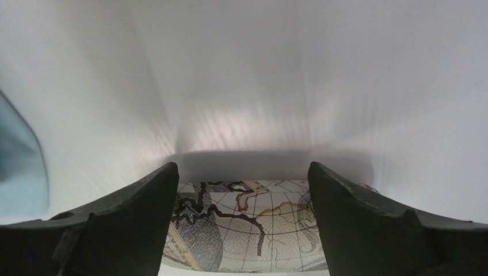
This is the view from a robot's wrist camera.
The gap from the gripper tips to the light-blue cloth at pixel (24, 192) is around 15.4 centimeters.
